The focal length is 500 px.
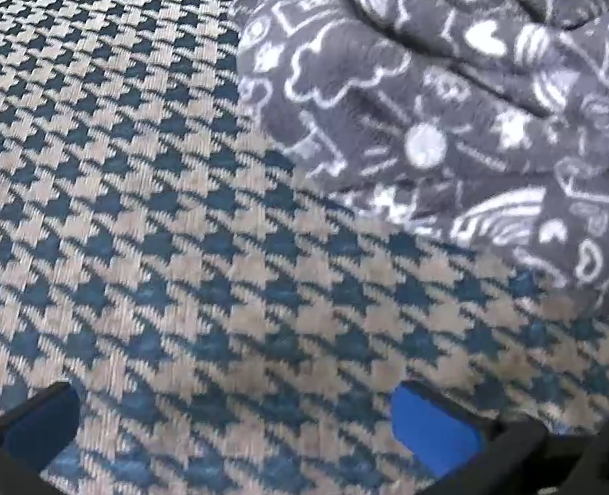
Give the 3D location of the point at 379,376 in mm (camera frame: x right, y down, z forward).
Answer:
(25, 42, 159)

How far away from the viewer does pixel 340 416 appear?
5.95 inches

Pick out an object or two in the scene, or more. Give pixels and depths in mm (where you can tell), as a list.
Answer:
- houndstooth cushion [70,224]: 184 mm
- grey fleece [486,75]

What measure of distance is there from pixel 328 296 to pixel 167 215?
69 mm

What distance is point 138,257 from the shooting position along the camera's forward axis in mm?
178

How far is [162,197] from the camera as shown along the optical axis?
19.3 centimetres

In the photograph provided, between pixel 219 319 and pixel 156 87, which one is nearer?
pixel 219 319

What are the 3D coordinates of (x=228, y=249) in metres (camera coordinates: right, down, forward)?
(-0.028, 0.001, 0.182)

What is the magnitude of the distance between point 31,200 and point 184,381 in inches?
4.19

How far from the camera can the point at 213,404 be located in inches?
5.91

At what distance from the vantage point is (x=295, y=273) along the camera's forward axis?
17.8cm

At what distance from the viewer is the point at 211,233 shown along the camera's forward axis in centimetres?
18.5

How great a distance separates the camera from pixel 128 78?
0.760 feet

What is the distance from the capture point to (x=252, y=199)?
19.4cm

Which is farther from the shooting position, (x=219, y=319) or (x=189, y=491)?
(x=219, y=319)

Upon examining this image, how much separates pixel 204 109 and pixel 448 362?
151 mm

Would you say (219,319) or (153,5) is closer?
(219,319)

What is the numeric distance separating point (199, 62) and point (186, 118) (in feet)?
0.140
